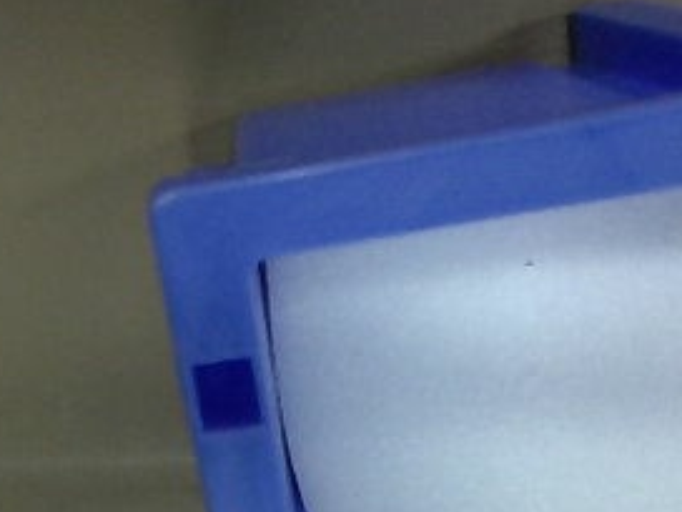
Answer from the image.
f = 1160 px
Question: How far is the spot at (23, 422) from where the picture was taken?
Answer: Approx. 27.6 cm.

Question: Estimate the camera's range to the spot at (48, 139).
Answer: Approx. 26.4 cm.

Question: What's the depth to the spot at (608, 407)?
Answer: Approx. 27.6 cm.

